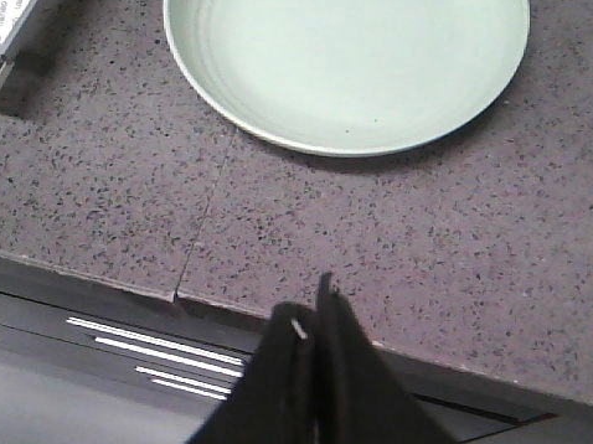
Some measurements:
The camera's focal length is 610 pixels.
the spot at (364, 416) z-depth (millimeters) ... 77
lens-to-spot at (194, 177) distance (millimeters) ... 317
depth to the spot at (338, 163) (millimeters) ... 320
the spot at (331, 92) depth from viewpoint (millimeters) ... 333
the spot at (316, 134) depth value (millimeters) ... 320
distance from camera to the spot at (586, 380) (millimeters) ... 276
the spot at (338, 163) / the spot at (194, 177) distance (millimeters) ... 76
